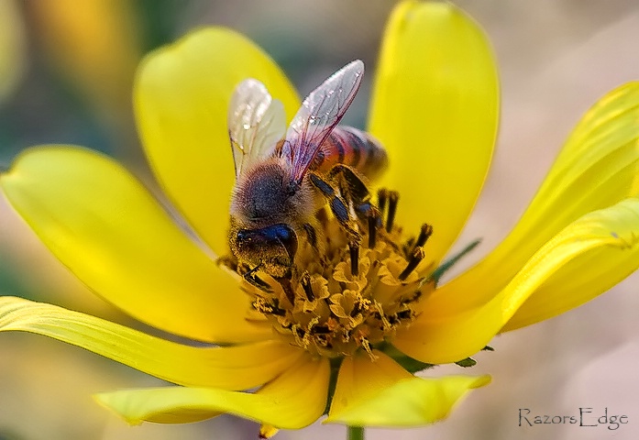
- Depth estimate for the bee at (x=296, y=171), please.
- 62 millimeters.
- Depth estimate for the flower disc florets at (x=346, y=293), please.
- 65 millimeters.
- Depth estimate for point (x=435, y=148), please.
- 74 millimeters.
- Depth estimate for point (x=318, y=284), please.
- 65 millimeters.
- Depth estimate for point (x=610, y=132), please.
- 63 millimeters.
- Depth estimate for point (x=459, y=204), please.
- 72 millimeters.
